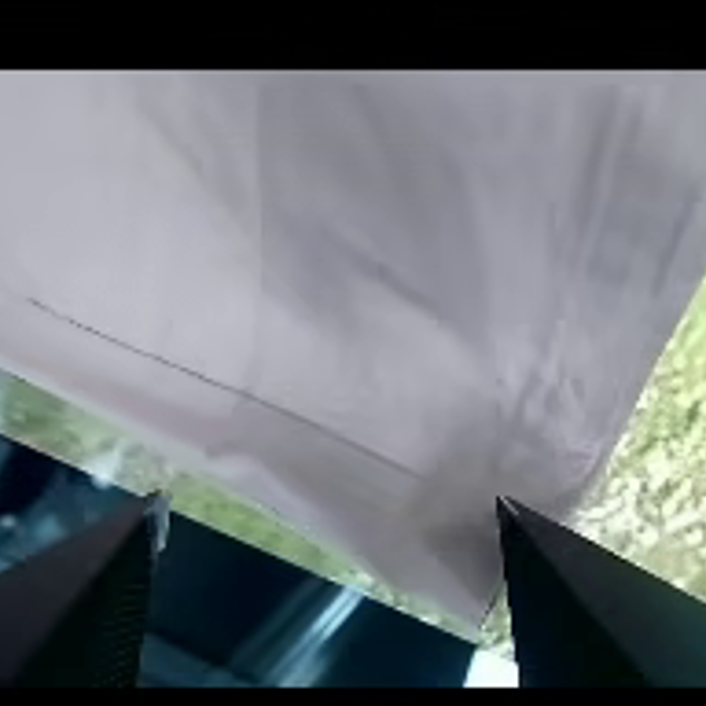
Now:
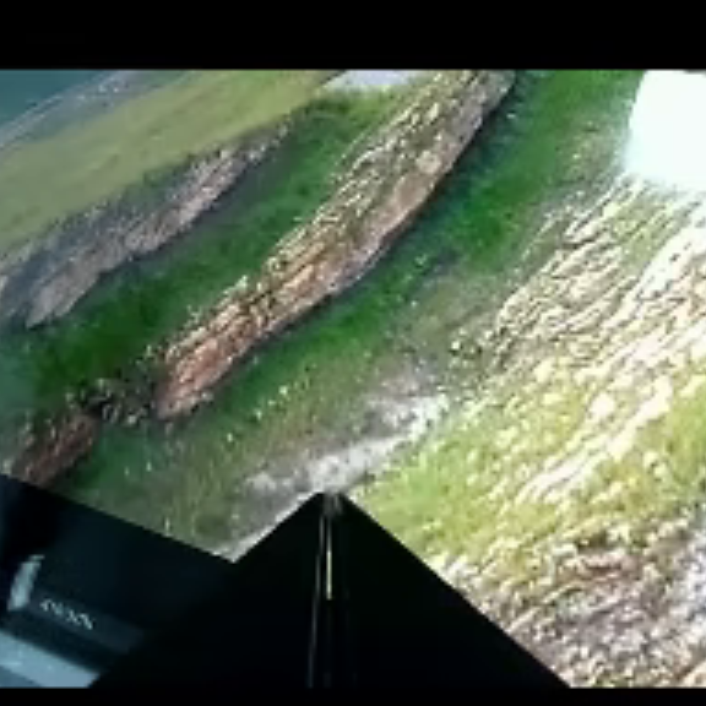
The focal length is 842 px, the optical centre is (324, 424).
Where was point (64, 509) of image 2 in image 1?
[41, 467]
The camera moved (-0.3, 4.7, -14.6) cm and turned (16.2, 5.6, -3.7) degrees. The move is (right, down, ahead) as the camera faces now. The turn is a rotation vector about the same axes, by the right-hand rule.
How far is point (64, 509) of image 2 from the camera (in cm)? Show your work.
Same point in image 1: (41, 467)
Lens distortion: small
Without the rotation = (41, 467) rotated by (-16.2, -5.6, 3.7) degrees = (-84, 699)
Shift in y = 699 - 509 = 190 px
Pixels from centre = 699 - 424 = 275 px
Depth = (focal length * move down - pixels from centre * move ahead) / shift = (842 * 4.7 - 275 * (-14.6)) / 190 = (3957.4 - (-4015)) / 190 = 7972.4 / 190 = 42.0 cm
